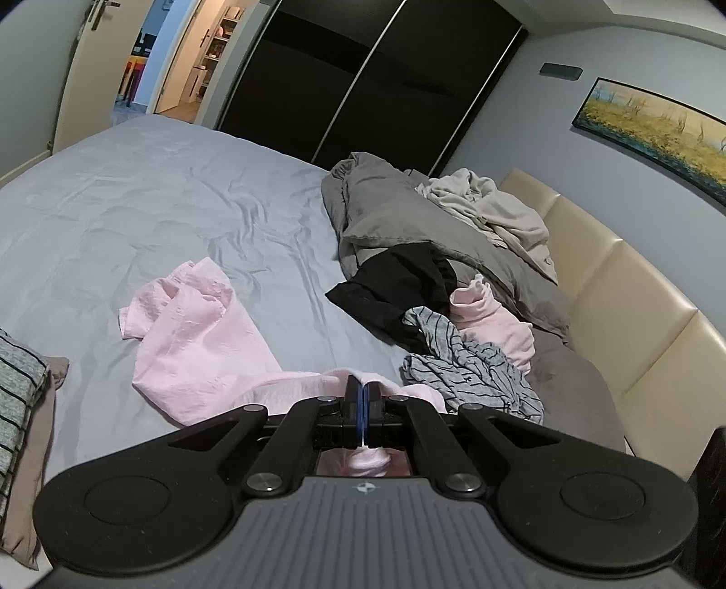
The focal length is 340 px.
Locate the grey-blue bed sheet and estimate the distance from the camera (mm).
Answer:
(136,204), 614 mm

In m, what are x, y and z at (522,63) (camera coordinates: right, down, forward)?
(1.243, -1.913, 1.969)

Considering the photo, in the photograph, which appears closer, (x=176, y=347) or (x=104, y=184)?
(x=176, y=347)

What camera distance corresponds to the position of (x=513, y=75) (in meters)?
2.036

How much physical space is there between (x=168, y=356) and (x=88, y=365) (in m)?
0.114

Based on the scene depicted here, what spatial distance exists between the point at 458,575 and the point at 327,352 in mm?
548

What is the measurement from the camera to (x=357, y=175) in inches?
48.20

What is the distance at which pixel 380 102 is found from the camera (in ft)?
7.247

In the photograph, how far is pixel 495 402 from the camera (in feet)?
2.006

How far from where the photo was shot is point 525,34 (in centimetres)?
192.2

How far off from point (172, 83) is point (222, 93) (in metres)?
1.650

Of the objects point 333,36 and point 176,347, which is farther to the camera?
point 333,36

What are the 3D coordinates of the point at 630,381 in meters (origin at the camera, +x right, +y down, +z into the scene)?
(1.000, 0.294, 0.963)

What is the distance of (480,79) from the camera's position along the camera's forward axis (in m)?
2.174

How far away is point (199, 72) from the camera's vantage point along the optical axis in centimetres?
317.1

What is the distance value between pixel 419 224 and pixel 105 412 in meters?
0.807

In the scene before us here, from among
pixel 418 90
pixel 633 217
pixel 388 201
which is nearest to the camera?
pixel 388 201

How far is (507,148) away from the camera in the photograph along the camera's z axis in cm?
200.6

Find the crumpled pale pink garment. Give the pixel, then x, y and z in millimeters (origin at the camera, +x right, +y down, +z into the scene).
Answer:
(200, 335), at (-228, 45, 427)
